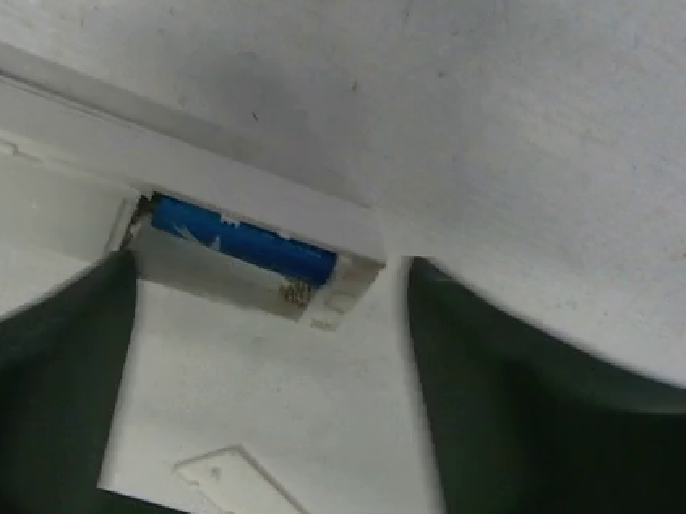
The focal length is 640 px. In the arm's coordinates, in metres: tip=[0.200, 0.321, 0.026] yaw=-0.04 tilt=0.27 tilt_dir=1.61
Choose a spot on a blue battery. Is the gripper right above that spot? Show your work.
Blue battery: at (295, 260)
Spot straight below the gripper: (268, 263)
Gap right in the image ≈ 0.007 m
Gap up in the image ≈ 0.001 m
Image right, in the arm's axes = (cos(yaw), sin(yaw)) = (cos(-0.04), sin(-0.04)) = (0.999, -0.040)
Image up, in the arm's axes = (-sin(yaw), cos(yaw)) = (0.040, 0.999)
Move = gap right × image right + gap up × image up = 0.007 × (0.999, -0.040) + 0.001 × (0.040, 0.999) = (0.007, 0.001) m
Goal = tip + move = (0.200, 0.321) + (0.007, 0.001) = (0.207, 0.322) m
Distance to move = √(0.007² + 0.001²) = 0.007 m
Lined up (within 0.02 m)? 0.007 < 0.02, so yes
